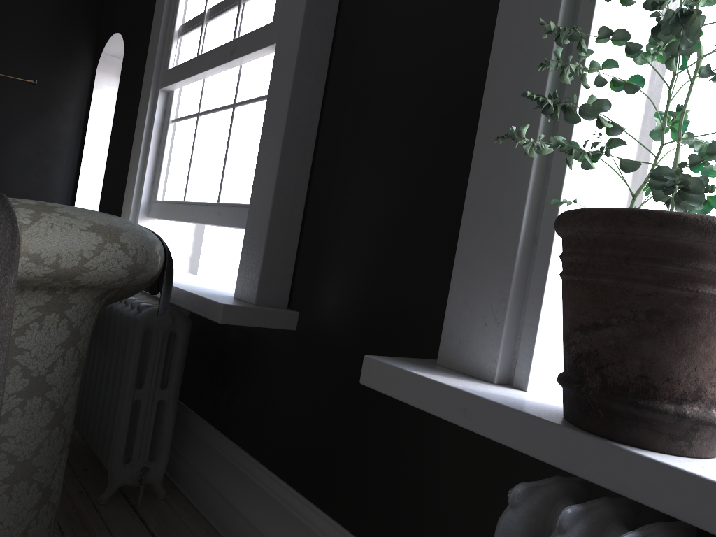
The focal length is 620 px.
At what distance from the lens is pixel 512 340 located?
132 cm

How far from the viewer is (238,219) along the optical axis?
2.57 m

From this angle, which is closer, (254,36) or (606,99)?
(606,99)

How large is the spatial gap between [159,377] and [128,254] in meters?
1.05

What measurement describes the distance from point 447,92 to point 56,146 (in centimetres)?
455

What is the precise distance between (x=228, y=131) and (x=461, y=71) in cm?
141

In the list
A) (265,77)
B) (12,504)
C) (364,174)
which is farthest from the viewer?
(265,77)

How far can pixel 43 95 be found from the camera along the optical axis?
516cm

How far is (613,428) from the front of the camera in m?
0.93

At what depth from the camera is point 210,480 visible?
8.40 feet

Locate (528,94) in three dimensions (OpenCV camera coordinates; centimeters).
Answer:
(26, -28, 93)

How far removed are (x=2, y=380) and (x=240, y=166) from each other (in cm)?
152

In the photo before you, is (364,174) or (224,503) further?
(224,503)

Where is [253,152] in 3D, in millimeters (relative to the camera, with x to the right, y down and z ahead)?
(-439, -541, 2603)

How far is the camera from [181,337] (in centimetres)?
257

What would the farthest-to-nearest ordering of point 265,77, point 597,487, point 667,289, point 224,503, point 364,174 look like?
point 265,77 → point 224,503 → point 364,174 → point 597,487 → point 667,289

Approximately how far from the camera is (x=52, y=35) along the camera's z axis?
203 inches

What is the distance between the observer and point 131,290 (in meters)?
2.01

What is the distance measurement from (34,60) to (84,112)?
0.54 meters

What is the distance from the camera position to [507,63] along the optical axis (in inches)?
54.4

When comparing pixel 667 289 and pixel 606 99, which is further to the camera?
pixel 606 99

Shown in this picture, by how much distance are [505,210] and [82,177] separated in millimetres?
4867

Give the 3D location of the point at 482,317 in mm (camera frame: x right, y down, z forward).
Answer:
(270, 80, 1350)
